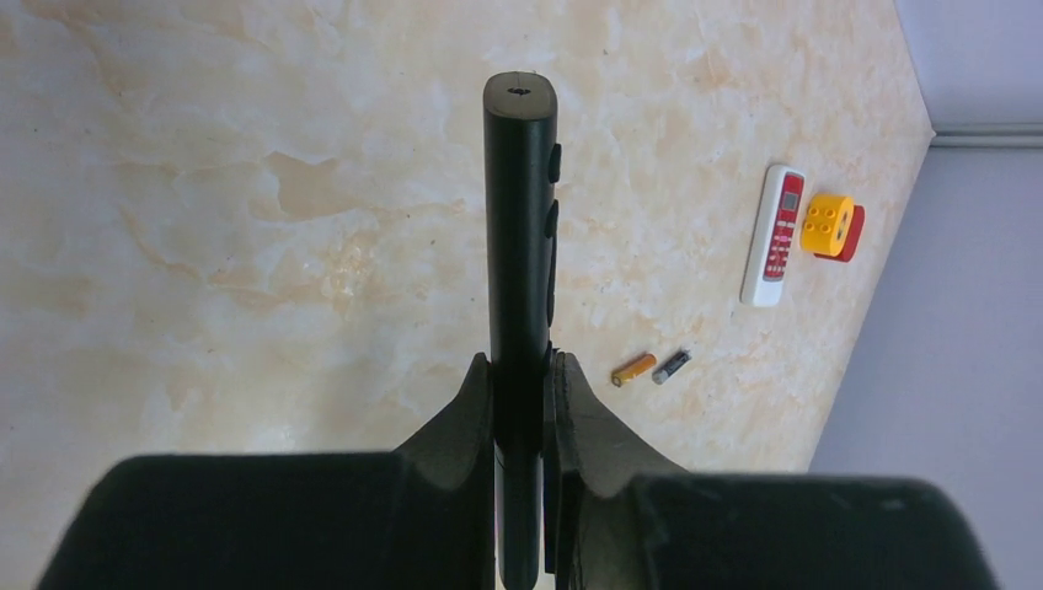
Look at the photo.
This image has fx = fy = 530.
(1) Suppose the black remote at (519,184) and the white remote at (771,235) swapped positions. From the camera's view, which side of the white remote at (771,235) would the black remote at (519,184) sit on, left or right?
Solution: Right.
(2) If the photo is flipped horizontally, on which side of the white remote at (771,235) would the black remote at (519,184) appear: right or left?
Solution: Right.
(3) If a point cloud filter discards everything nearer than a cutoff distance, which of the black remote at (519,184) or the dark battery at (669,365) could survive while the other is cut?
Solution: The dark battery.
(4) Using a camera frame where z increases straight out from the lens, is the z value of the dark battery at (669,365) smaller than that of the black remote at (519,184)?
Solution: No.
